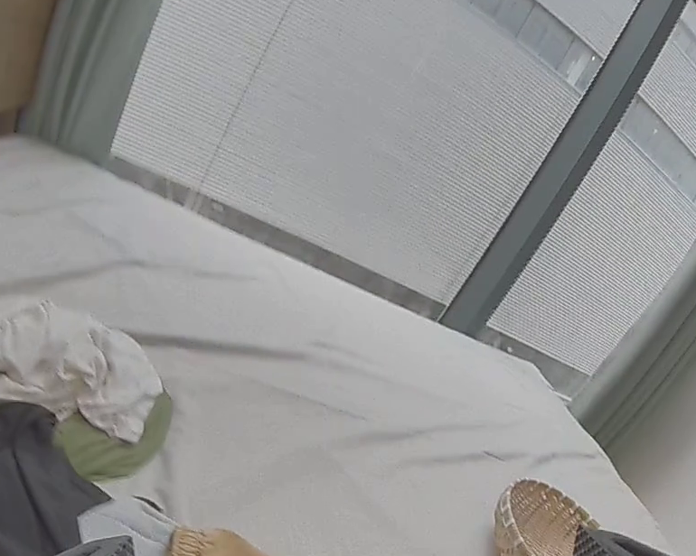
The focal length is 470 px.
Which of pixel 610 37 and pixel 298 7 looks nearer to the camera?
pixel 298 7

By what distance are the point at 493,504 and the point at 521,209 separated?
1.134 m

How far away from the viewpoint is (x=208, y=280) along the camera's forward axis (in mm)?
976

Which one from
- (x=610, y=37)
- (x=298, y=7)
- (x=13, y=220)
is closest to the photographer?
(x=13, y=220)

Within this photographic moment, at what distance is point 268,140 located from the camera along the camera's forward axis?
4.521 ft

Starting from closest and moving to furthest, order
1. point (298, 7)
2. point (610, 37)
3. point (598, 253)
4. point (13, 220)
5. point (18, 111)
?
point (13, 220)
point (18, 111)
point (298, 7)
point (610, 37)
point (598, 253)

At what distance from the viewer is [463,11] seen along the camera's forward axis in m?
1.335

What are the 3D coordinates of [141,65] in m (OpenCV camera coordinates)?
(-0.580, -0.609, 1.207)

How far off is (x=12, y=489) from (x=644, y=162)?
197.0 centimetres

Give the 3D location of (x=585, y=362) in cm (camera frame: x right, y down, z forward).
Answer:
(103.2, 35.7, 189.2)

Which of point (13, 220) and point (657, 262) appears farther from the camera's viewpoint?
point (657, 262)

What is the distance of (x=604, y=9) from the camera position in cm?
140.6

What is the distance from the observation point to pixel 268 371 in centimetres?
80.1

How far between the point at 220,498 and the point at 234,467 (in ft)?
0.187

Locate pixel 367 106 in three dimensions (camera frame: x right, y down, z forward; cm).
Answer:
(6.0, -52.9, 140.2)

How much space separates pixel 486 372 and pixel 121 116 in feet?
4.299

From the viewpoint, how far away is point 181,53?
122.4 cm

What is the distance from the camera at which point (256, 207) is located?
1444 millimetres

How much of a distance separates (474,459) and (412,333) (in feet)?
1.719

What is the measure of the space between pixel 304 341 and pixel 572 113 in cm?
129.4

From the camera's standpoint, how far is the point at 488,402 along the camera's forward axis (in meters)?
1.206

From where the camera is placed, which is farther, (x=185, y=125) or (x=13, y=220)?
(x=185, y=125)

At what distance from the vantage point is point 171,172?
4.402ft
